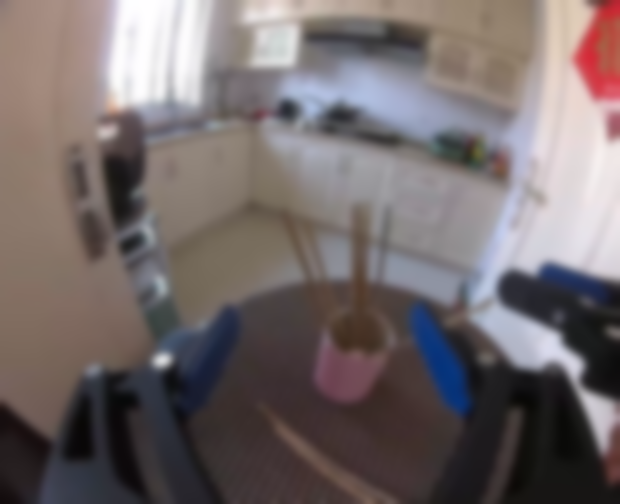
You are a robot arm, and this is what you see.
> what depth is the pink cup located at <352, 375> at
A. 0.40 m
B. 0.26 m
B. 0.26 m
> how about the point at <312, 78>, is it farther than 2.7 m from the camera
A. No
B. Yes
A. No
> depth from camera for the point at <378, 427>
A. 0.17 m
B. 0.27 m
B. 0.27 m
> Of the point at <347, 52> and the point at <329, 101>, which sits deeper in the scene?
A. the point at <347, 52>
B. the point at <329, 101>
B. the point at <329, 101>
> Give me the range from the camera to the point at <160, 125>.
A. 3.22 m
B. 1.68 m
B. 1.68 m
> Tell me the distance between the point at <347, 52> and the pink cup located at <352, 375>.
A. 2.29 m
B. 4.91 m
A. 2.29 m
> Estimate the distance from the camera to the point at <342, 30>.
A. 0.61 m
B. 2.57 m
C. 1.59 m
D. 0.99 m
C. 1.59 m
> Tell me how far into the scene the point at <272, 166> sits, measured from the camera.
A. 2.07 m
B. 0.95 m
A. 2.07 m
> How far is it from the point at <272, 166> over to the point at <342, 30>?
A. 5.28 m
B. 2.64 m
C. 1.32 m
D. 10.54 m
C. 1.32 m
